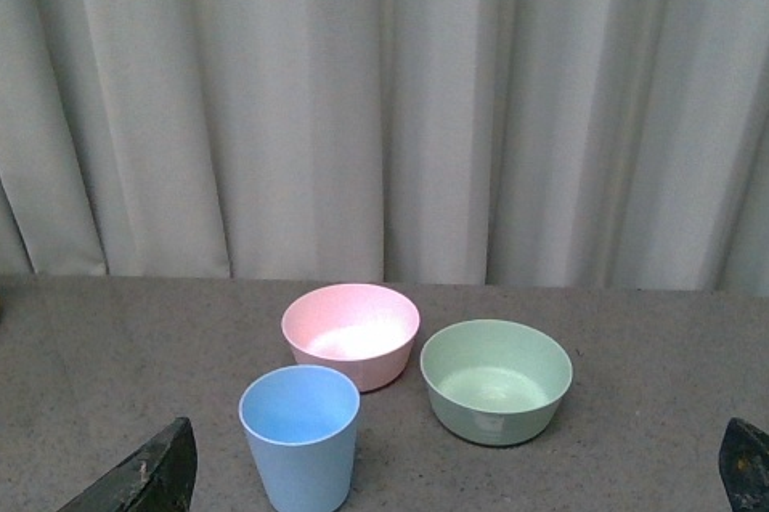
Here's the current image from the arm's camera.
Operator: Is the fingertip distance to the blue cup shorter than 500 millimeters? (yes/no)
Robot: Yes
